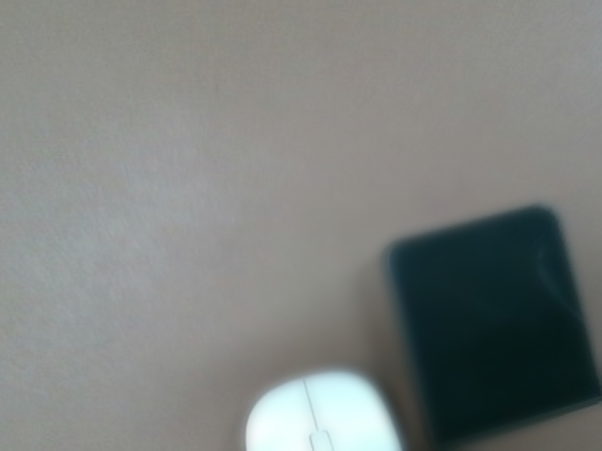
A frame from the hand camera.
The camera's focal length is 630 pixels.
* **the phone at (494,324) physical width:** 0.072 m
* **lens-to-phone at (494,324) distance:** 0.241 m
